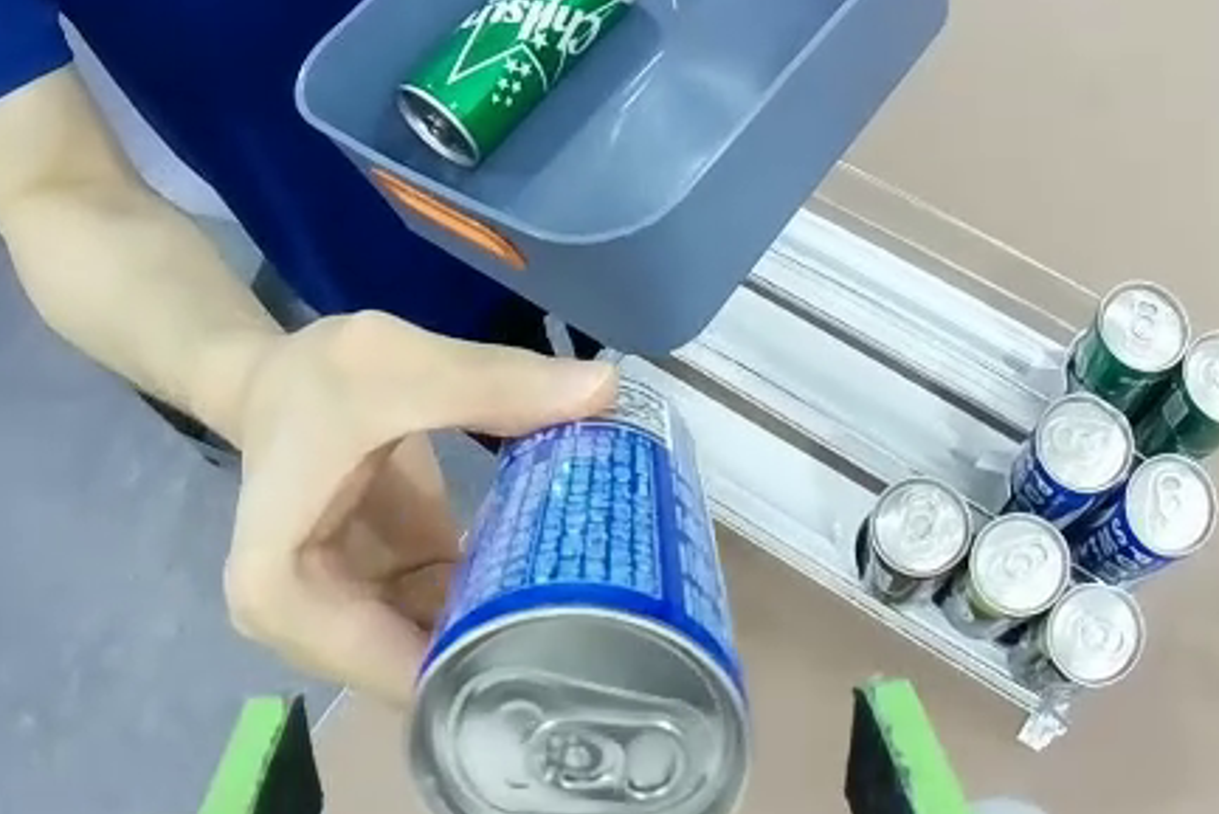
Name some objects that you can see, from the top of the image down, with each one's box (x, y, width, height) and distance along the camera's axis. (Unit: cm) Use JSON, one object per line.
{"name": "silver metal tray", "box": [622, 169, 473, 580], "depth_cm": 65.0}
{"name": "green soda can", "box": [1067, 282, 124, 138], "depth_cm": 47.6}
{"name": "silver soda can", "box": [856, 476, 115, 130], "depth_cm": 48.9}
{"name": "silver soda can", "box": [940, 513, 130, 126], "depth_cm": 46.9}
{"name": "silver soda can", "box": [1011, 583, 135, 110], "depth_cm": 44.7}

